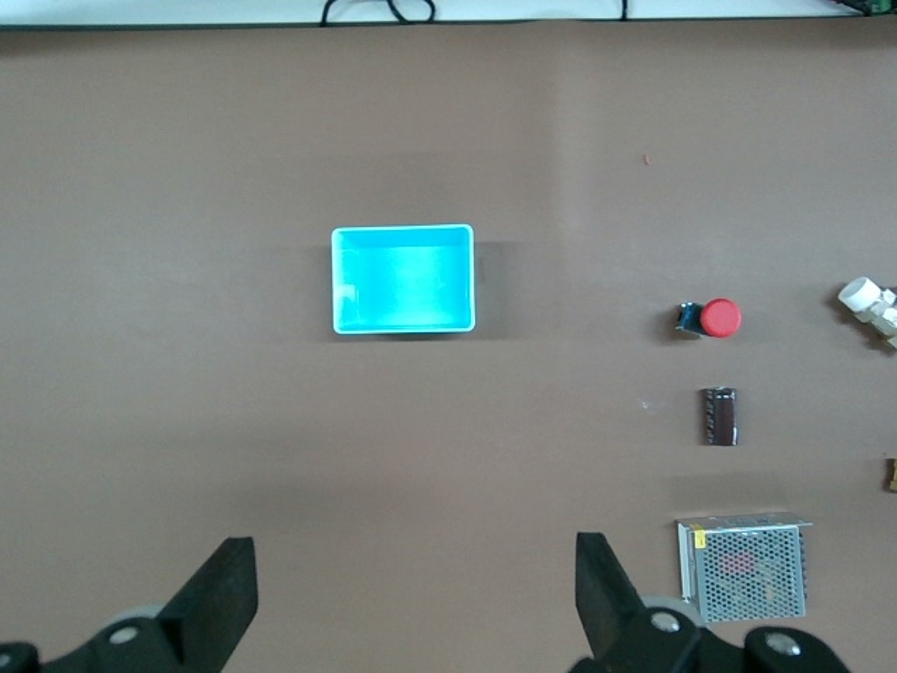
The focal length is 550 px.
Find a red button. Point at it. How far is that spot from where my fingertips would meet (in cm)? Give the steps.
Where the fingertips would meet: at (418, 548), depth ~ 16.4 cm
Red button: at (721, 316), depth ~ 52.6 cm
Ahead = object depth - fingertip depth = 52.6 - 16.4 = 36.2 cm
Right of the fingertips ~ 27.1 cm
Down from the fingertips ~ -8.8 cm
Distance = sqrt(ahead**2 + right**2 + down**2) = sqrt(36.2**2 + 27.1**2 + (-8.8)**2) = 46.1 cm
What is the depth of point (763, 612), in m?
0.591
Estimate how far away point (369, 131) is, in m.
0.619
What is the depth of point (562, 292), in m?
0.611
